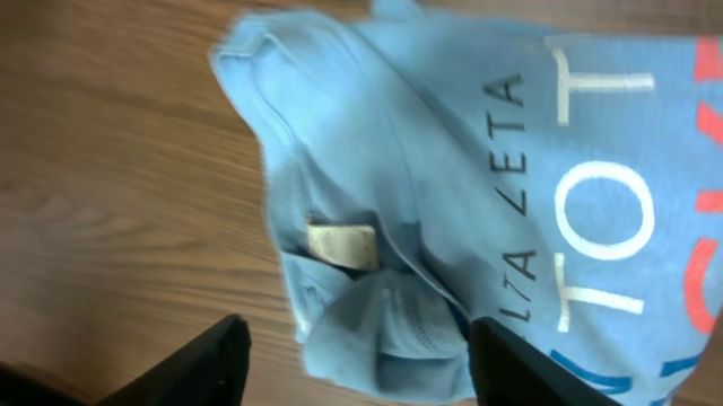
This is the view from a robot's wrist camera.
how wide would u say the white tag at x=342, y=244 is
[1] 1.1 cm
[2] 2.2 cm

[2]

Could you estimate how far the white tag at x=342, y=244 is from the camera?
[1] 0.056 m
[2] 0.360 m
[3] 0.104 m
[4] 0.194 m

[4]

